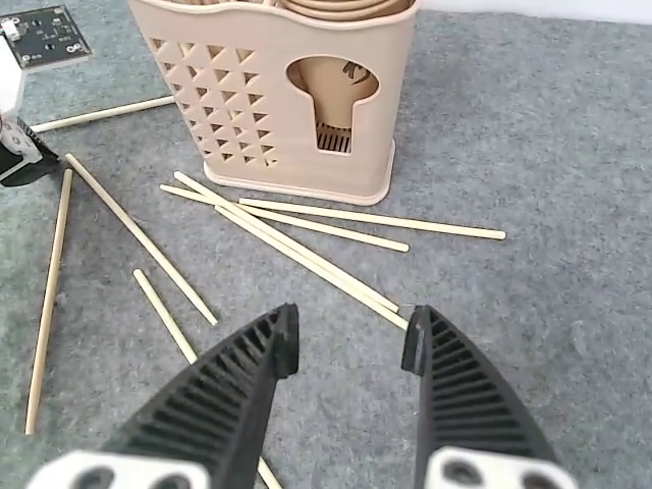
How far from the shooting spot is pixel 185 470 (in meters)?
0.07

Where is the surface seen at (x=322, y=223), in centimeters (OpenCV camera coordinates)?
(-1.0, -1.6, 33.7)

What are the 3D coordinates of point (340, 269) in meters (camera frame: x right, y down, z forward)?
(0.003, 0.017, 0.320)

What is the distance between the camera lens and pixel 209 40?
0.23 m

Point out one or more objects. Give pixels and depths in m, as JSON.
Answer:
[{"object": "basket", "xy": [275, 112], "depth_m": 0.271}, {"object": "loose chopsticks", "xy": [306, 255], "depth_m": 0.324}]

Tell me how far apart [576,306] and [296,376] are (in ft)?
0.62

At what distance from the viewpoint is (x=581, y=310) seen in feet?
1.00

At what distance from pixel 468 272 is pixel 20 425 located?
0.30 metres

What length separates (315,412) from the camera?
279 millimetres

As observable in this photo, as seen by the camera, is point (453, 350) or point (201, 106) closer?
point (453, 350)

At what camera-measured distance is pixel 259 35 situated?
222 millimetres

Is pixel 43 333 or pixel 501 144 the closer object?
pixel 43 333

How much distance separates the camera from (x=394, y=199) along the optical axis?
1.140 ft

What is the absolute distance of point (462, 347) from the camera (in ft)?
0.37

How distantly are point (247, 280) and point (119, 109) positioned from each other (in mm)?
193

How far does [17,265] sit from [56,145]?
0.350 feet

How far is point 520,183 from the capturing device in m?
0.35

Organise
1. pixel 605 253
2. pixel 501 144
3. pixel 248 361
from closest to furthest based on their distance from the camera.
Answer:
pixel 248 361
pixel 605 253
pixel 501 144
